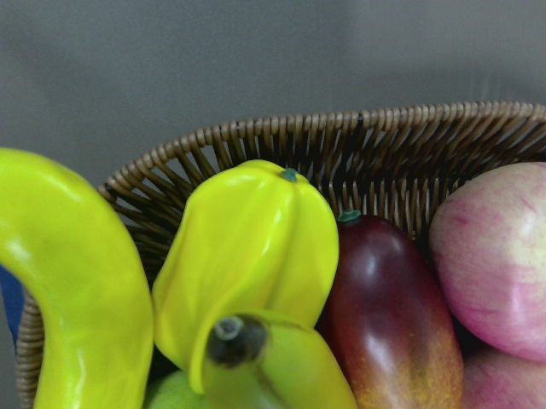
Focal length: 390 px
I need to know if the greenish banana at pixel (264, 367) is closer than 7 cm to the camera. No.
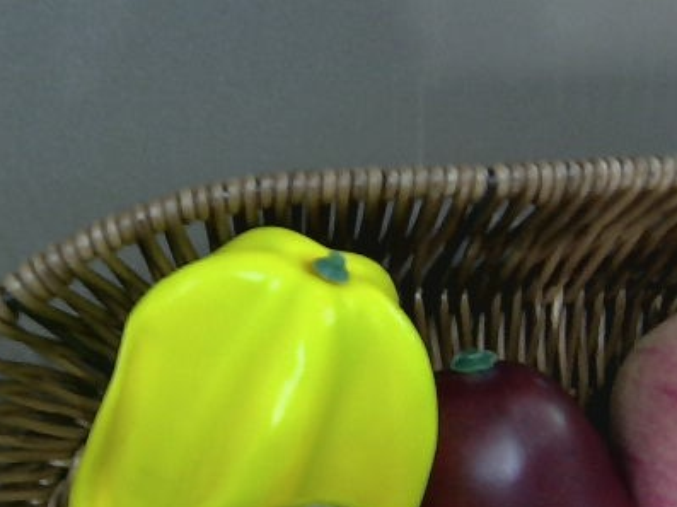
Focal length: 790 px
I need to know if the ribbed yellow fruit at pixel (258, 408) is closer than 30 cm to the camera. Yes.
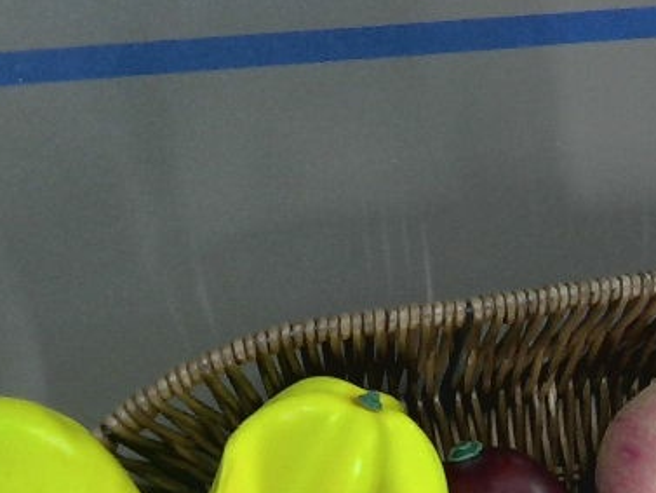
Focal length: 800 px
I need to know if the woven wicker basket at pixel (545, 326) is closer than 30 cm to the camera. Yes.
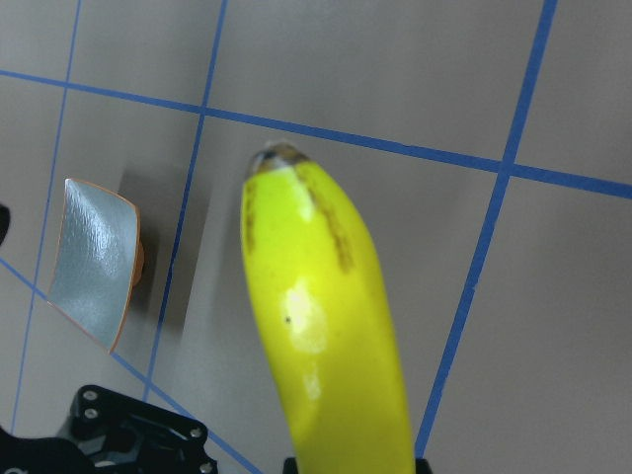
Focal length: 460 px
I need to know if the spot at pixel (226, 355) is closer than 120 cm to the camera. Yes.
